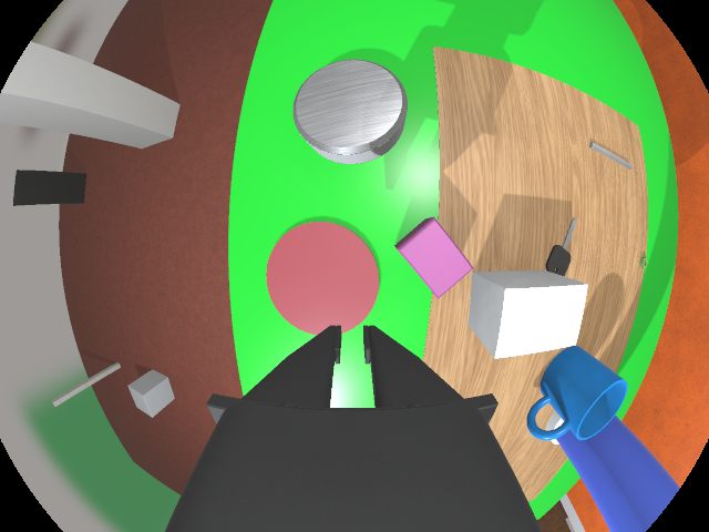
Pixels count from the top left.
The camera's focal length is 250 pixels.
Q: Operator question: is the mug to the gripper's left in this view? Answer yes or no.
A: no
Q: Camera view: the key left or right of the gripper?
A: right
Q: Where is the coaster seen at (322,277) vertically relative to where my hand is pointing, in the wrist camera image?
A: up by 0.005 m
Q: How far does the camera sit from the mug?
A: 0.133 m
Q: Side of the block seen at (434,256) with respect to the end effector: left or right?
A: right
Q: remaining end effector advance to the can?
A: 0.058 m
